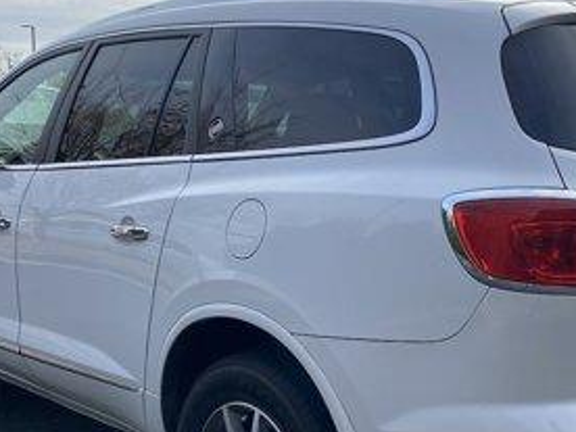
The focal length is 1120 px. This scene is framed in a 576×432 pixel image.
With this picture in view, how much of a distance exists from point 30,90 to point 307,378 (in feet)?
7.49

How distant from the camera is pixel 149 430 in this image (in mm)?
3706

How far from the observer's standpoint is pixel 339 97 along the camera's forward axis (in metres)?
3.20

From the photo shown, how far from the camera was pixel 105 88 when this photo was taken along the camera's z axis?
4223 mm

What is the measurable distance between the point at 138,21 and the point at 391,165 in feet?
5.34

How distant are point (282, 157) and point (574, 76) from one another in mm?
859

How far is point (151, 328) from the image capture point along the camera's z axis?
11.7ft

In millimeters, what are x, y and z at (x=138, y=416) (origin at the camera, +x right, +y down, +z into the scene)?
(-489, 661, 3731)

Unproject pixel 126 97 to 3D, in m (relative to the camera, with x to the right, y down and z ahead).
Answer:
(-0.57, -0.42, 4.08)

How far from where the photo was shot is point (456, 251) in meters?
2.61

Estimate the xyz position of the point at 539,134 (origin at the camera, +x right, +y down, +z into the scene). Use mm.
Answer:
(613, -199, 2705)

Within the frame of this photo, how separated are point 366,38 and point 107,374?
148cm

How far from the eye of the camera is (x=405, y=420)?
8.80ft

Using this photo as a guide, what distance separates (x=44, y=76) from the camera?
15.4 ft

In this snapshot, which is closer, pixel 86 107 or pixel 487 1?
pixel 487 1

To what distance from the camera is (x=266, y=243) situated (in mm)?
3095

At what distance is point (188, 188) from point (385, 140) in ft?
2.56

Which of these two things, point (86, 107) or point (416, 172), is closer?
point (416, 172)

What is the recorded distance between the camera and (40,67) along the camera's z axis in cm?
475

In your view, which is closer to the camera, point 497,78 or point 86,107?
point 497,78

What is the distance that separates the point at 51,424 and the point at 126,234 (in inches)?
79.3
